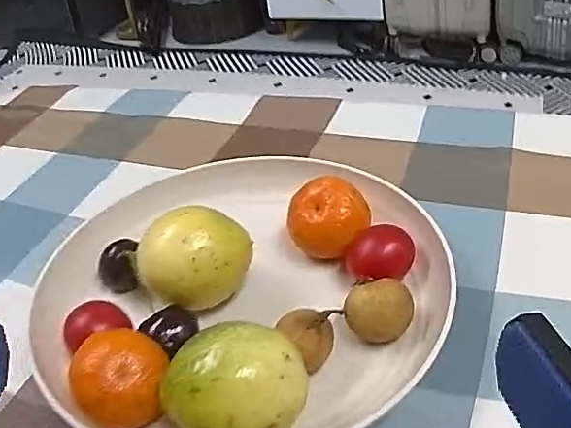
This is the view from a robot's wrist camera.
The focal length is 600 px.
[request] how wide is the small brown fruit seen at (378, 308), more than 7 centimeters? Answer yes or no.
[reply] No
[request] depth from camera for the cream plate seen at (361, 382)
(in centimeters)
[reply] About 25.7 centimeters.
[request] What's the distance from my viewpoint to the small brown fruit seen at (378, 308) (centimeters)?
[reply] The depth is 26.5 centimeters.
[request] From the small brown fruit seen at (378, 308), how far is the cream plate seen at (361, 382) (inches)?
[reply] Straight line: 1.4 inches.
